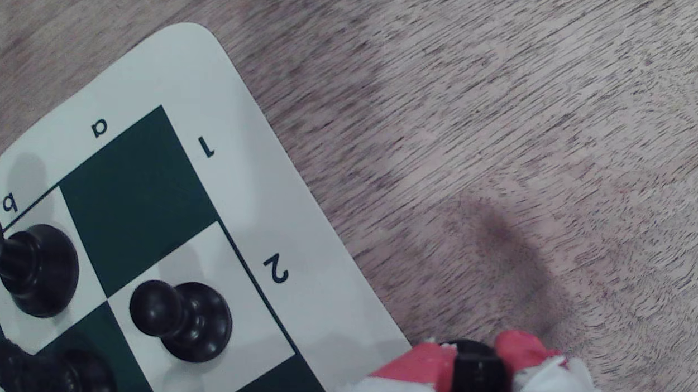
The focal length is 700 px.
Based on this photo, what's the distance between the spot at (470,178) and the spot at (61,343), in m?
Around 0.114m.
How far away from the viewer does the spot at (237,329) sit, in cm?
Around 15.8cm.
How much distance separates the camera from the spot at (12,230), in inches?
Around 6.9in.
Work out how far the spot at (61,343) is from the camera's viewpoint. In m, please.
Around 0.162m.
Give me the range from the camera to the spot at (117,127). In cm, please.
Around 17.8cm.
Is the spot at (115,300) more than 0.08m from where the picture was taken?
Yes.
